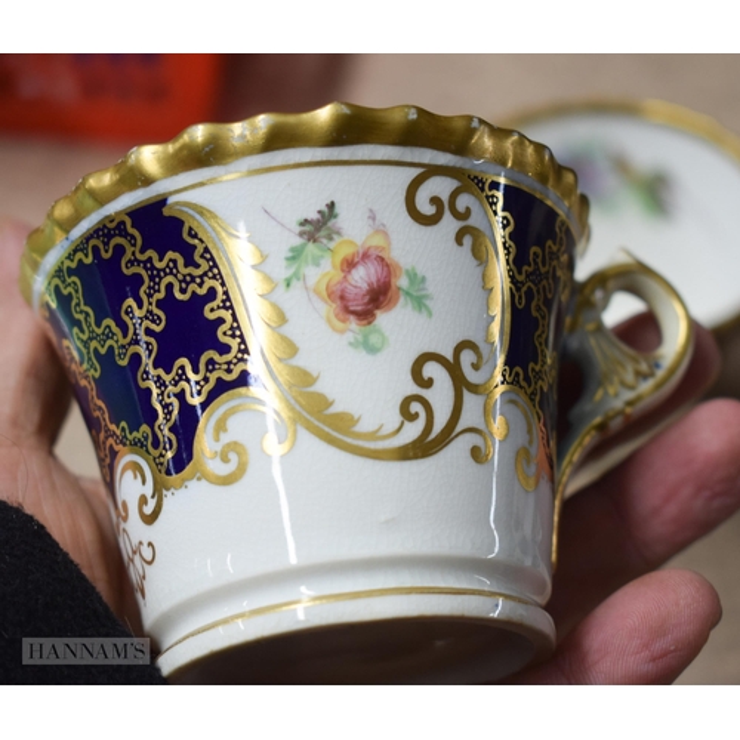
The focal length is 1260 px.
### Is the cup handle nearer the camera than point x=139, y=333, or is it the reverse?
Point x=139, y=333 is nearer the lens.

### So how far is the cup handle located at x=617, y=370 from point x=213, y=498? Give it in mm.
Just about 68 millimeters.

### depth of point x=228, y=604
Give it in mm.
Looks like 153 millimeters.

